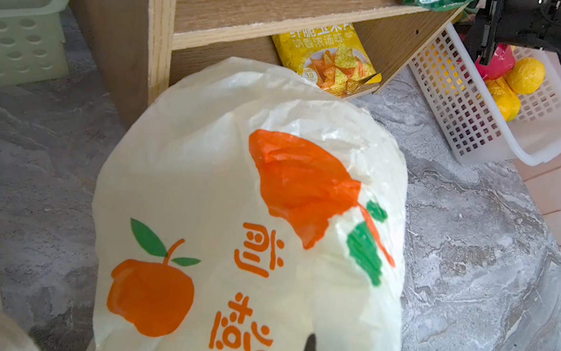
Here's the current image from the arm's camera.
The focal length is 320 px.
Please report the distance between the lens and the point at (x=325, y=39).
38.2 cm
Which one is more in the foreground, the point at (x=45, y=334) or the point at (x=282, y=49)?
the point at (x=45, y=334)
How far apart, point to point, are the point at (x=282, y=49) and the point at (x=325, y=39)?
6.0 cm
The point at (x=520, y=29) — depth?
34.8 cm
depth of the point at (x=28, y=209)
26.9 cm
